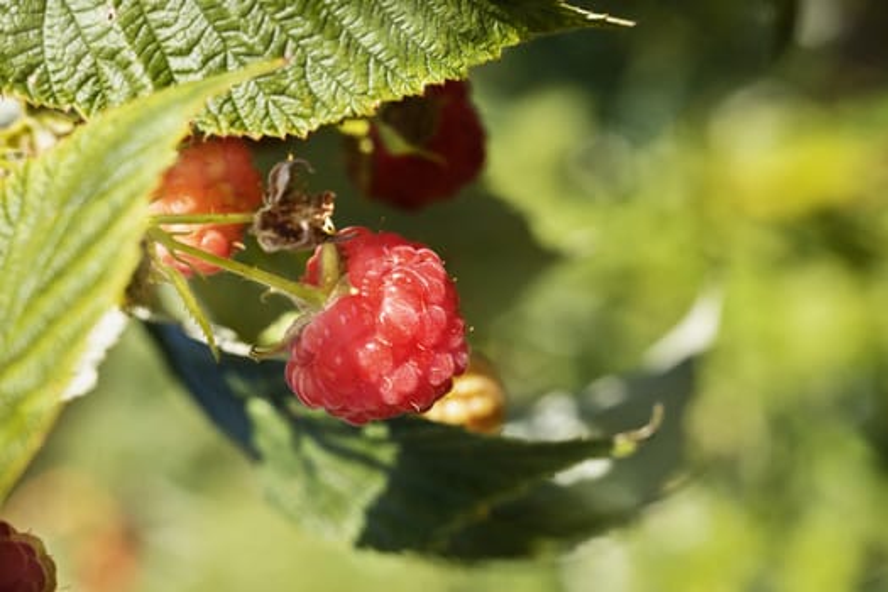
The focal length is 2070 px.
Depth-wise, the ripe red raspberry @ (x=381, y=334) or the leaf underside @ (x=396, y=467): which comes first?
[1] the ripe red raspberry [2] the leaf underside
1
Who's farther from the camera here, the green stem @ (x=242, y=269) or the surface at (x=117, y=266)?
[1] the green stem @ (x=242, y=269) [2] the surface at (x=117, y=266)
1
How do the surface at (x=97, y=5) and the surface at (x=362, y=493) compare, which is closer to the camera?
[1] the surface at (x=362, y=493) [2] the surface at (x=97, y=5)
2
How far does the camera sit from the surface at (x=247, y=318)?
[1] 21.5 centimetres [2] 56.9 centimetres [3] 35.0 centimetres [4] 13.2 centimetres
1
Work out how far the green stem @ (x=242, y=269) is from the ripe red raspberry @ (x=381, y=334).
1.5 centimetres
